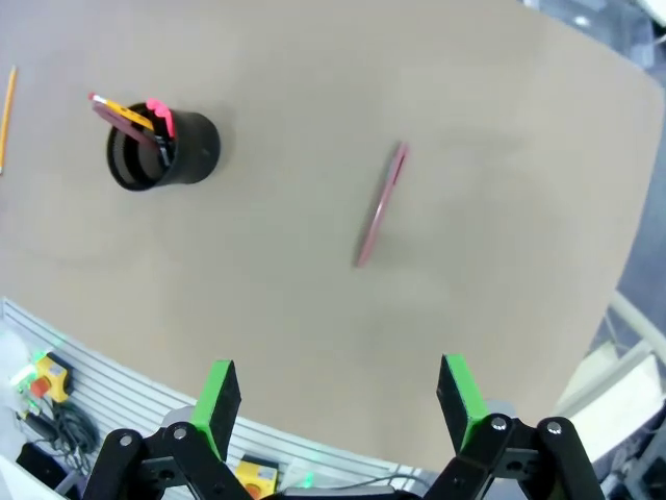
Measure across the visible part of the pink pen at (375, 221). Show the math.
True size ≈ 13.8 cm
Opposite edges: (359, 265), (405, 142)
Apparent size = √((405 - 359)² + (265 - 142)²) = 131 px
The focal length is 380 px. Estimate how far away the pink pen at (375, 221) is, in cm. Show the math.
Depth = focal length · true size / apparent size = 380 · 13.8 / 131 = 40.0 cm
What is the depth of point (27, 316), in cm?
66.0
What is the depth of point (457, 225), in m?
0.387
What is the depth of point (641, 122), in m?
0.326
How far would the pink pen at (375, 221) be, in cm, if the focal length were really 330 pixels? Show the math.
Depth = focal length · true size / apparent size = 330 · 13.8 / 131 = 34.8 cm
